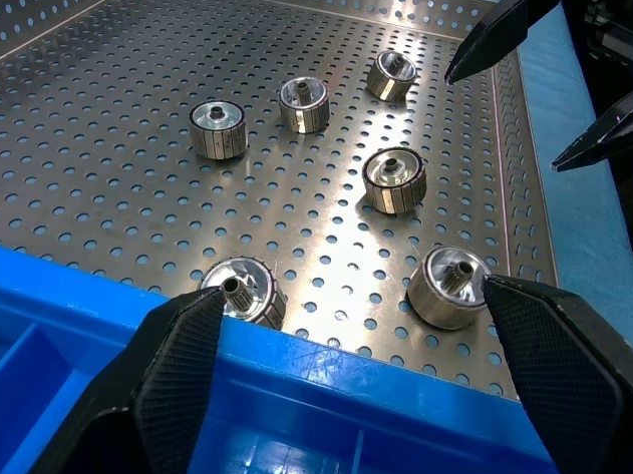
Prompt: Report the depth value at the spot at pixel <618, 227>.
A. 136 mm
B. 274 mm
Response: B

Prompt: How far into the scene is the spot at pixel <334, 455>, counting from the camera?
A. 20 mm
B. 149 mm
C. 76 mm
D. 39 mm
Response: B

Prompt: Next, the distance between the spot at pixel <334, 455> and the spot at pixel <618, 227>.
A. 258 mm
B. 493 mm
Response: A

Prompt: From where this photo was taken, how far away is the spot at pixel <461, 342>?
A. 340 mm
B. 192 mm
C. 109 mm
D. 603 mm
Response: B

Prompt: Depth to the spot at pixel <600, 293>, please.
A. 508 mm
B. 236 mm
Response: B

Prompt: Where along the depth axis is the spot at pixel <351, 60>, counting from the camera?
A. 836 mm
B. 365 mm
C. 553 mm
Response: B

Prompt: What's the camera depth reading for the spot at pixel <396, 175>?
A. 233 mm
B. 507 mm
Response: A

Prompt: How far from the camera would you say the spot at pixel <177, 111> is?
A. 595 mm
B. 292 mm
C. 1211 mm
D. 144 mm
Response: B

